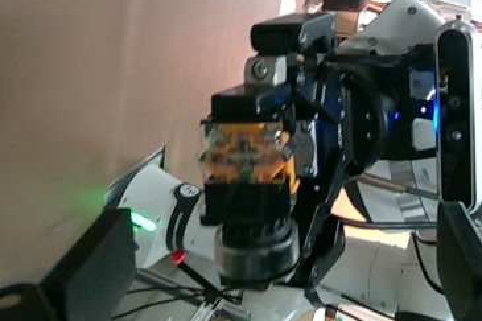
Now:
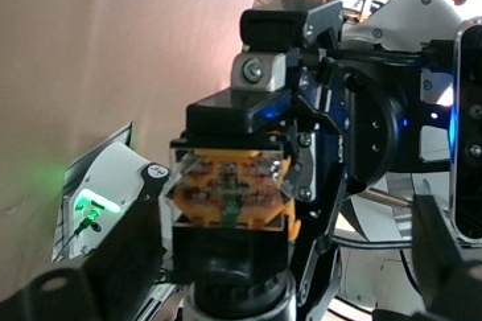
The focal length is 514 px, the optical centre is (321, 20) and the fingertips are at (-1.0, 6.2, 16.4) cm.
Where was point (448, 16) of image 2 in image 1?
[431, 23]
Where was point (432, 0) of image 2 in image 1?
[417, 11]
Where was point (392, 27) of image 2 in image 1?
[385, 35]
